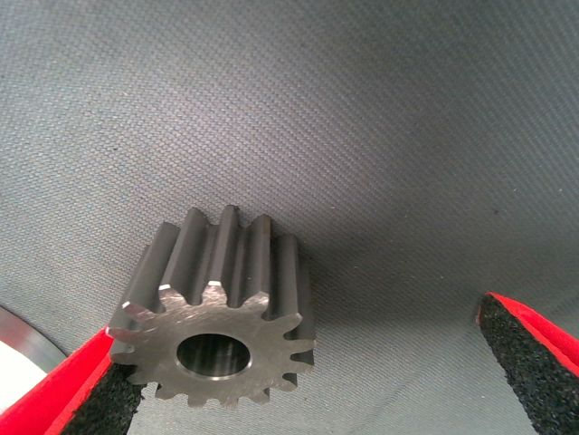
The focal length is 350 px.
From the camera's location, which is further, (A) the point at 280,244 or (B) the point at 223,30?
(A) the point at 280,244

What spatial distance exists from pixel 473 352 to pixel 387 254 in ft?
0.18

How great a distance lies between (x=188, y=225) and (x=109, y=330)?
25 millimetres

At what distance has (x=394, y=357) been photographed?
0.11 meters

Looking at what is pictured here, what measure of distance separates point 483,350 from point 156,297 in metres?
0.10

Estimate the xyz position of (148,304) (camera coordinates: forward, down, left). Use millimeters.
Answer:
(62, 14, 26)

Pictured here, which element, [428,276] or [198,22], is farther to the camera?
[428,276]

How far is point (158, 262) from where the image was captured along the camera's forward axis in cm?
7.1

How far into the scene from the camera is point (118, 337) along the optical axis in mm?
65

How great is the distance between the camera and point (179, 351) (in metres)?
0.07

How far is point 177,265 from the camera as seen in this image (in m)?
0.06

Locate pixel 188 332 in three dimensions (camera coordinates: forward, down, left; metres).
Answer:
(0.065, 0.020, 0.019)

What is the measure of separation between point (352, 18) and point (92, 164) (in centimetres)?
5.9

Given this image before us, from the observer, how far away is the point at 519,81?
0.07 m

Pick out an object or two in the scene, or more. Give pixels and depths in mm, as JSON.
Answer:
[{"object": "loose gear", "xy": [218, 322], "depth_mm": 64}]

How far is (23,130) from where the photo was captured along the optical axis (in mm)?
69

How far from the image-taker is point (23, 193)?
0.08 meters

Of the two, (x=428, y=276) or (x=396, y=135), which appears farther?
(x=428, y=276)
